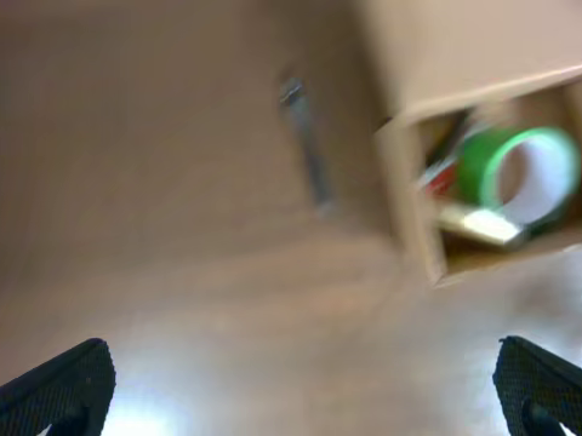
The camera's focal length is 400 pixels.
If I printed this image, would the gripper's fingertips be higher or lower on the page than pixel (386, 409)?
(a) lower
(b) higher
(b)

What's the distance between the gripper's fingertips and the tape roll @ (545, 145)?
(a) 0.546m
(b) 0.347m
(b)

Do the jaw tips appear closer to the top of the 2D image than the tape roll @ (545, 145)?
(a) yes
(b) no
(b)

